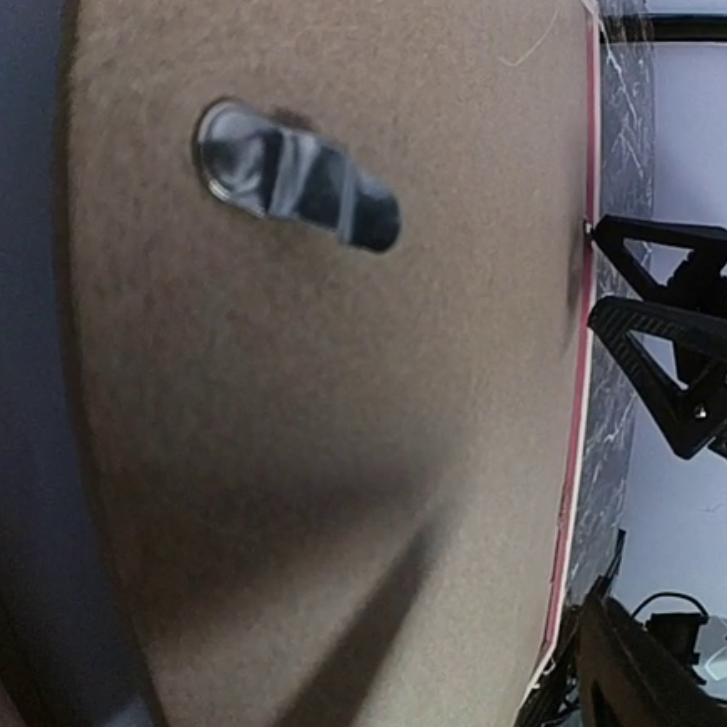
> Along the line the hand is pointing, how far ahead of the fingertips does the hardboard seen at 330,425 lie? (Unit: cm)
4.5 cm
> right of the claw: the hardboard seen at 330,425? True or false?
false
